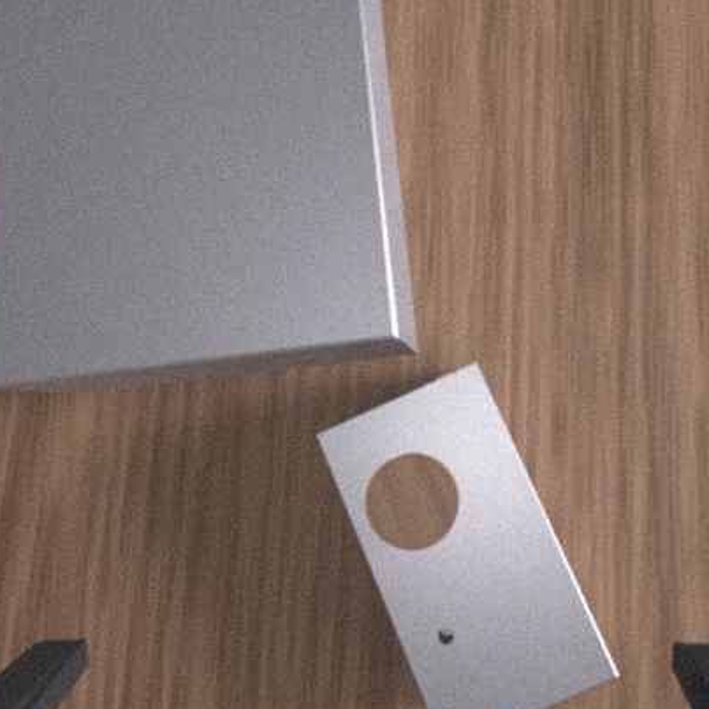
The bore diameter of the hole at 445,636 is 4 mm.
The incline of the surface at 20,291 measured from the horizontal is 0 deg.
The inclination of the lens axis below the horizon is 78 deg.
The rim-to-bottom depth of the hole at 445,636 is 8 mm.
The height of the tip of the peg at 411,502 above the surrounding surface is 7 mm.
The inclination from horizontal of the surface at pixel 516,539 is 0 deg.
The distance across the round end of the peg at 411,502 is 23 mm.
